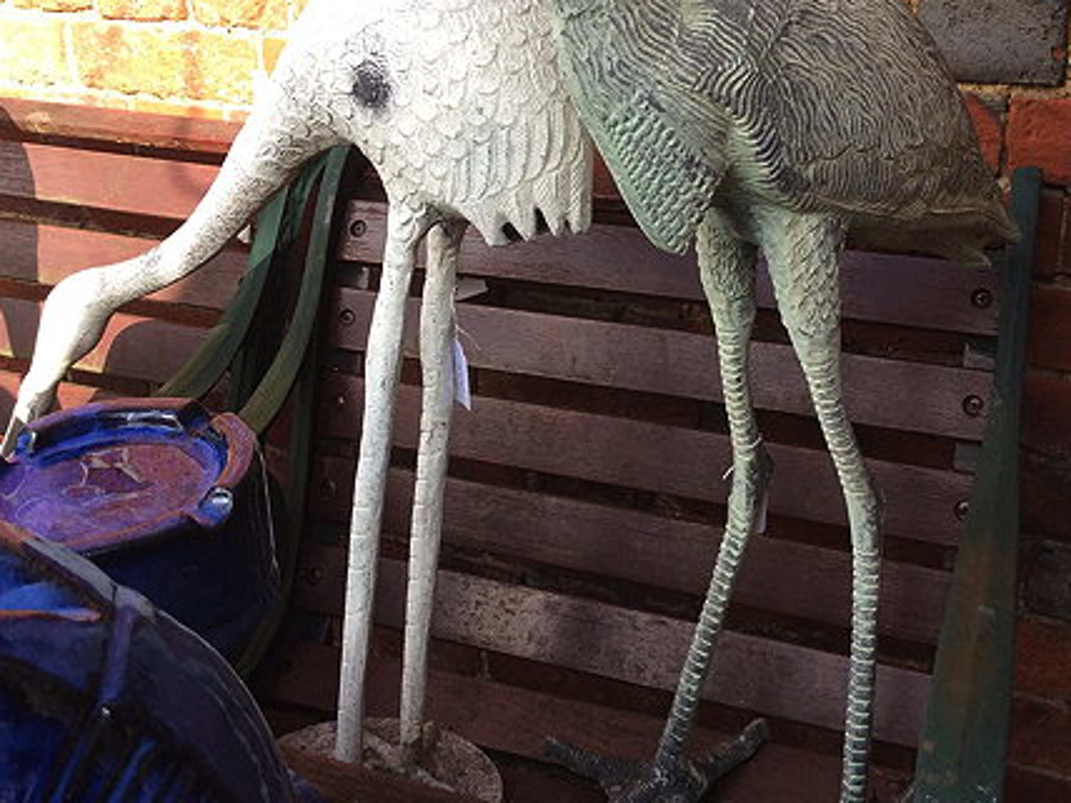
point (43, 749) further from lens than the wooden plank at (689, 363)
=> no
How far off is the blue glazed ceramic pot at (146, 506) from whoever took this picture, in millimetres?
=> 1257 mm or so.
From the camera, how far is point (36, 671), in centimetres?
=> It's about 90.3 cm away.
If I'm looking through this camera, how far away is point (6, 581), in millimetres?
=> Roughly 947 mm.
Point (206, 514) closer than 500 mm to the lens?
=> no
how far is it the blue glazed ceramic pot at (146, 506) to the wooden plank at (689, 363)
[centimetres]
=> Close to 45.4 cm.
